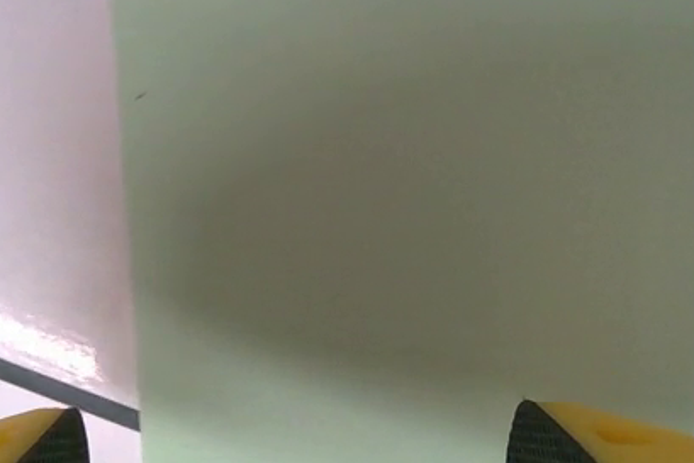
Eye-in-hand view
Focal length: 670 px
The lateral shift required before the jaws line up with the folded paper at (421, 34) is 1.9 cm to the right.
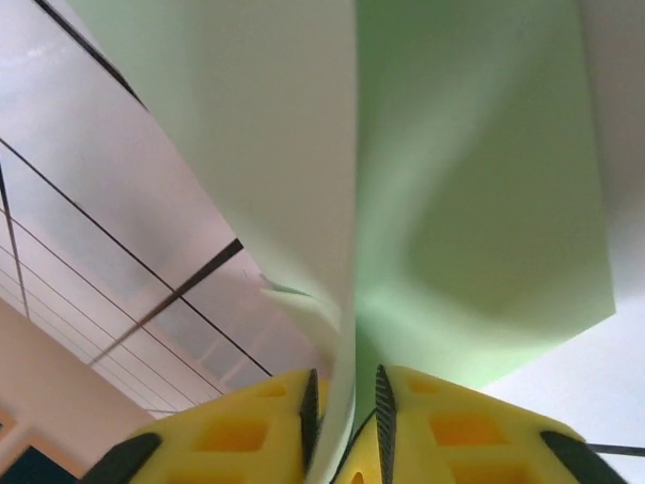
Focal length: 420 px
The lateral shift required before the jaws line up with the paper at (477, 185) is 2.2 cm to the right.
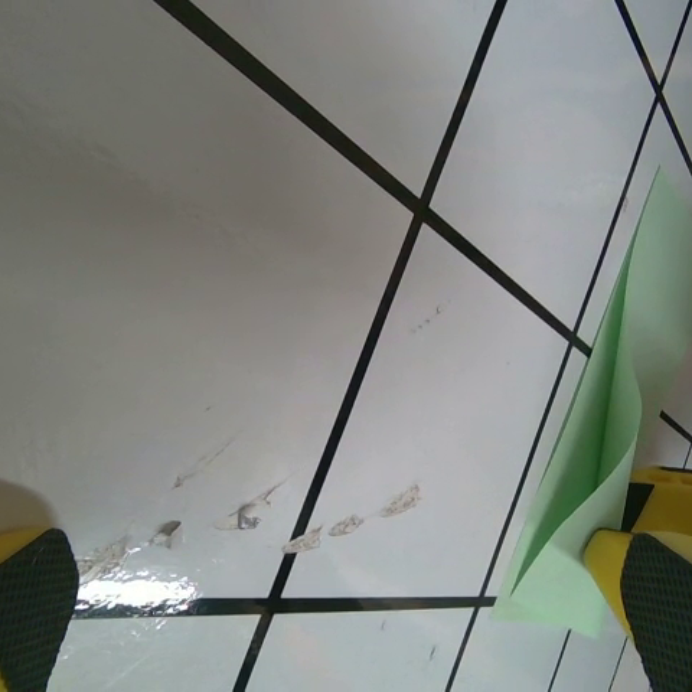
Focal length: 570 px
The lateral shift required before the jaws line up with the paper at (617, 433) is 11.5 cm to the right.
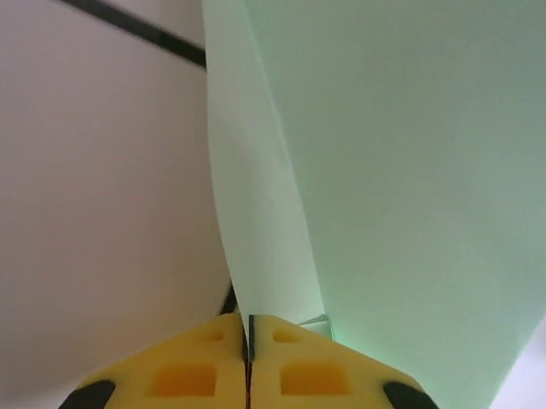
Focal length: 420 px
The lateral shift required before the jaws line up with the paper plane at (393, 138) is 3.8 cm to the right.
